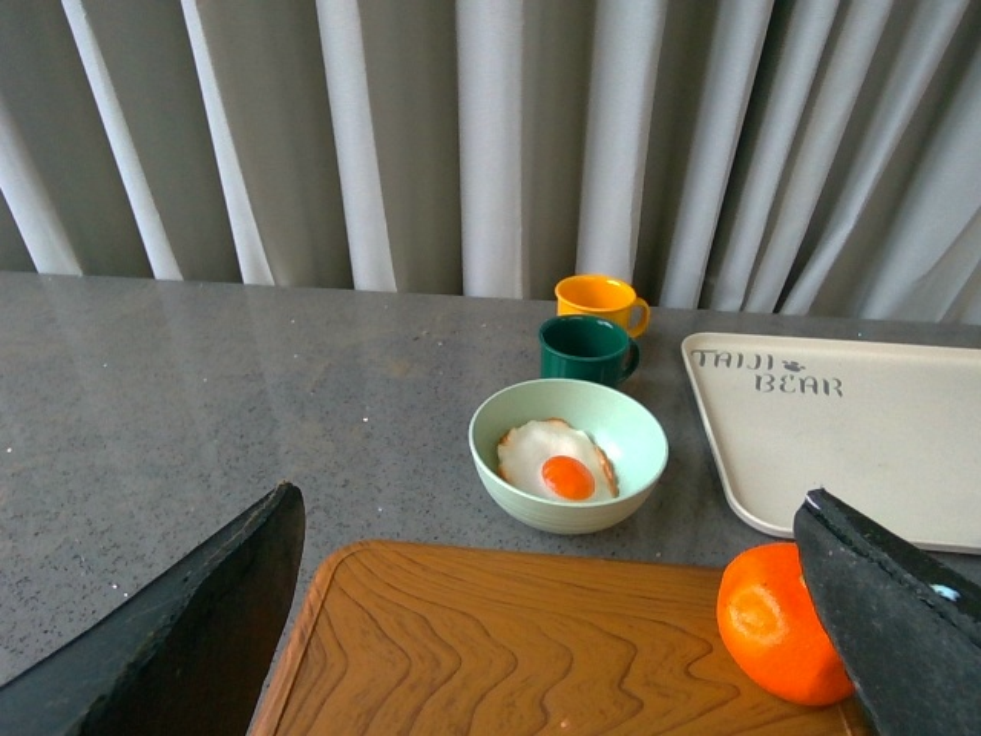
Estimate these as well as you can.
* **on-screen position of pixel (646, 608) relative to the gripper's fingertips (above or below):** below
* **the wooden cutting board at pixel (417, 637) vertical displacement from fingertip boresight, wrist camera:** 20.7 centimeters down
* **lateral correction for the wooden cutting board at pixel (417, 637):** 4.6 centimeters to the left
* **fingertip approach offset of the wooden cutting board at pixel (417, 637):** 13.1 centimeters
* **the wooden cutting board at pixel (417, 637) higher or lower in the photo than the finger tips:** lower
